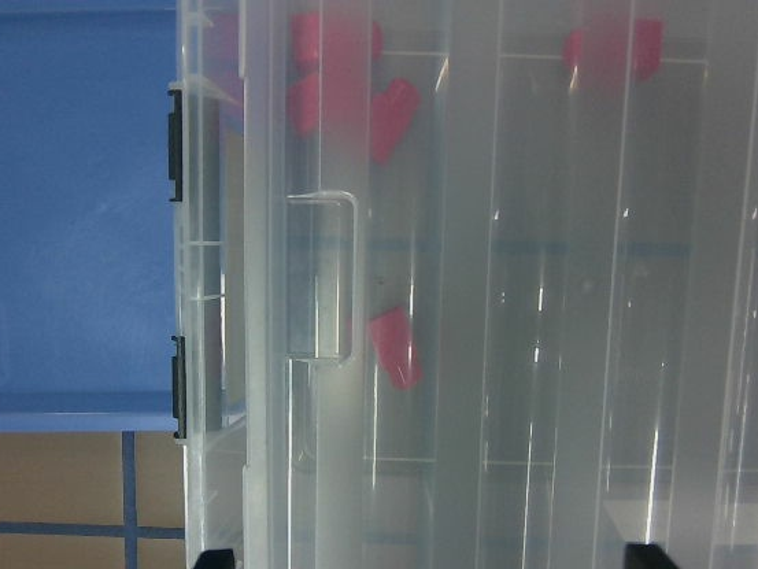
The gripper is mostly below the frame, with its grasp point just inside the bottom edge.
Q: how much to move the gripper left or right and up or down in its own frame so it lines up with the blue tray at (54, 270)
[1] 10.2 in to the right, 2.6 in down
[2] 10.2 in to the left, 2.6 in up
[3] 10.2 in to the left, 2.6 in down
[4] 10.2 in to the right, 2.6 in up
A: 2
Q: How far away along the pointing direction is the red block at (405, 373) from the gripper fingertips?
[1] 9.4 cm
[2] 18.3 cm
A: 1
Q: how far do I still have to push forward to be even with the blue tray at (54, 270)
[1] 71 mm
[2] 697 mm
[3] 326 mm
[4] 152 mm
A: 3
